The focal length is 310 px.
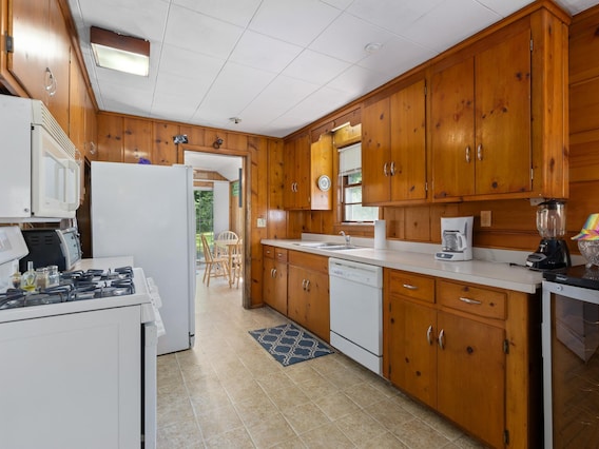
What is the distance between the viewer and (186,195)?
3.04 m

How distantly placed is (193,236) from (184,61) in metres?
1.54

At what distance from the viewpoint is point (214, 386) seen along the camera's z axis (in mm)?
2312

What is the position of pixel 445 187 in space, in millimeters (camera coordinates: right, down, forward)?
(1047, -267, 2163)

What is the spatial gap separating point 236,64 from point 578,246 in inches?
100.0

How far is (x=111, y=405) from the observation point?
1192mm

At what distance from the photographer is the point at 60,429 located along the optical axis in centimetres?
112

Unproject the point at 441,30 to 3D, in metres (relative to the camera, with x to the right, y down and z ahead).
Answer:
(0.90, -1.23, 1.91)

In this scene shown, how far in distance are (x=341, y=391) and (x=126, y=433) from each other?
4.71 feet

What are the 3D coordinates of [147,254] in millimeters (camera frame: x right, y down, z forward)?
(-1378, 274, 2864)

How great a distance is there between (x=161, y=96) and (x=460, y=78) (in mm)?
2609

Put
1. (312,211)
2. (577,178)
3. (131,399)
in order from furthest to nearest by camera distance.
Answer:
1. (312,211)
2. (577,178)
3. (131,399)

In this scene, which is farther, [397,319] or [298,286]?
[298,286]

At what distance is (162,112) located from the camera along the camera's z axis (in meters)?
3.46

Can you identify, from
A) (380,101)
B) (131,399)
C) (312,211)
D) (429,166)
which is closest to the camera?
(131,399)

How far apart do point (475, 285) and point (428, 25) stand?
1579 millimetres

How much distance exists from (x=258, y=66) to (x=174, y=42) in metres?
0.62

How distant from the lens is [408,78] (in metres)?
2.46

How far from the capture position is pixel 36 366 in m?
1.08

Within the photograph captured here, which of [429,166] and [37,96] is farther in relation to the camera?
[429,166]

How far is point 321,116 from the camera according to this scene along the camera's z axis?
11.8 ft

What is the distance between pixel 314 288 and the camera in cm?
309

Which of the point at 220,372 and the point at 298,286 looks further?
the point at 298,286
